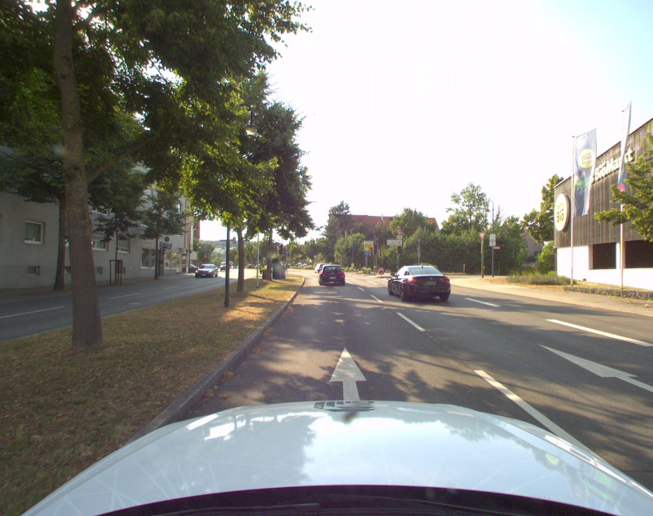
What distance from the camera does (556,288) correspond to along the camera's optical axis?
19.3 metres

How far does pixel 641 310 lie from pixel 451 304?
5510mm

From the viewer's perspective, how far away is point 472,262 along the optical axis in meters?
53.4

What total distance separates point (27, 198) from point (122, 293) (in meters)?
6.40

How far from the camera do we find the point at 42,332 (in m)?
8.76

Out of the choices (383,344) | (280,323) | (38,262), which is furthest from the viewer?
(38,262)

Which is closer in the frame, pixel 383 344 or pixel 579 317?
pixel 383 344

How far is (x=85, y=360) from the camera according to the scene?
5468 mm

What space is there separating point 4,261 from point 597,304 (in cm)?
2704

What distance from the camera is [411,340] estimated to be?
720cm

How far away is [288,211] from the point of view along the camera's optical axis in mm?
16752

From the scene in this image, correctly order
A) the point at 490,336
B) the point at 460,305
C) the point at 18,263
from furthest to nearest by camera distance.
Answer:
the point at 18,263, the point at 460,305, the point at 490,336

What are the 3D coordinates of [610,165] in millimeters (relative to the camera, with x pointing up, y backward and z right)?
(5601, -22057, 17433)

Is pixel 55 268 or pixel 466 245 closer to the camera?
pixel 55 268

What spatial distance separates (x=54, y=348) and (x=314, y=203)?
39.0ft

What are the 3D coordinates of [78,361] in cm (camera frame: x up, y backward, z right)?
(-146, -543, -355)

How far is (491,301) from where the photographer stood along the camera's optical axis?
13.9m

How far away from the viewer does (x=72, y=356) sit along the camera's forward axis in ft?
18.4

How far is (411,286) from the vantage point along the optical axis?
13511mm

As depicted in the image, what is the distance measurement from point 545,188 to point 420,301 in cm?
2841

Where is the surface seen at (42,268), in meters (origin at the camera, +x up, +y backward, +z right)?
(-0.61, -22.61, -16.77)

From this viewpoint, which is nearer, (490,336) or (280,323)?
(490,336)

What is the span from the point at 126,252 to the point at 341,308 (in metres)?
27.5
